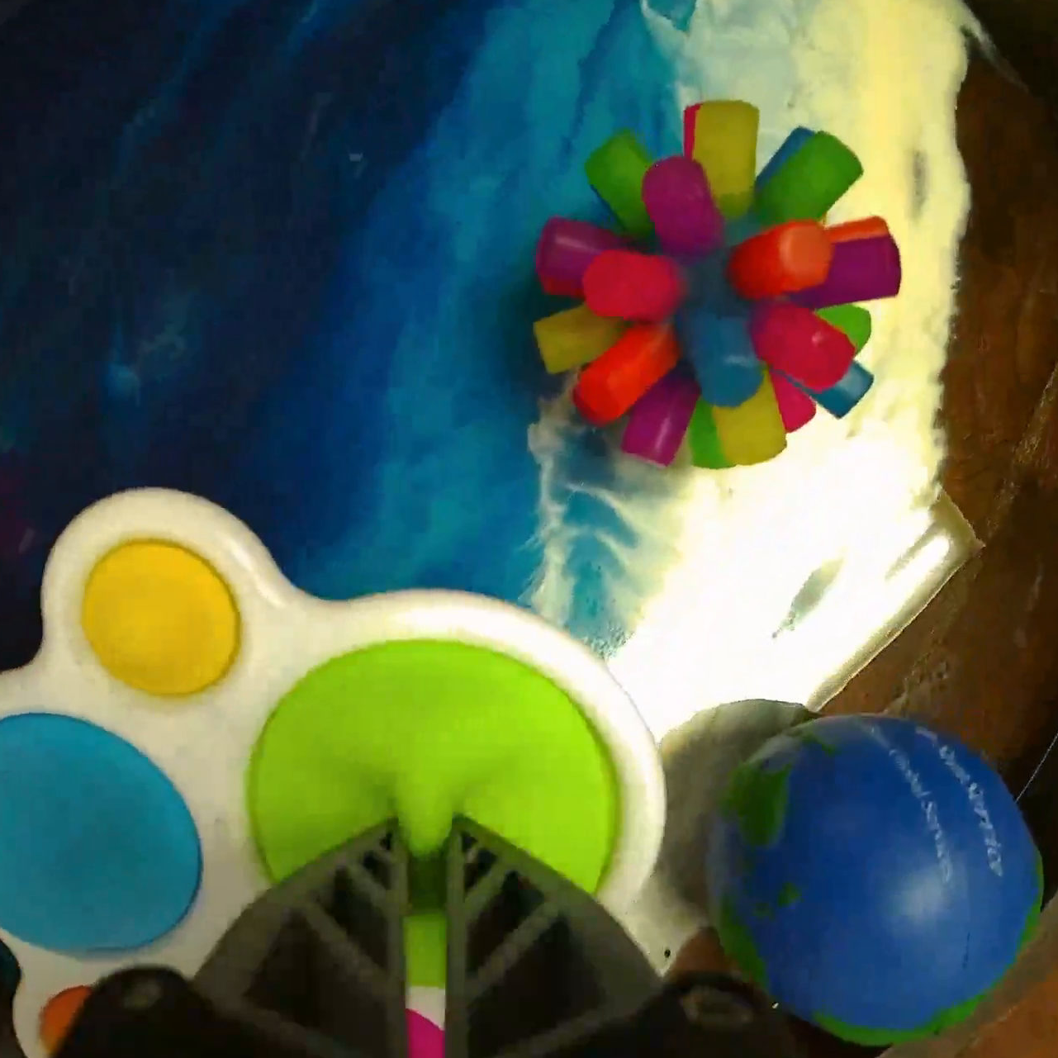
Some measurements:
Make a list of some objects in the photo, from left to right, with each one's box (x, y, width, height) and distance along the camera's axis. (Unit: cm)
colorful spiky ball: [534, 101, 367, 366]; 14.4 cm
blue globe ball: [706, 716, 336, 328]; 13.1 cm

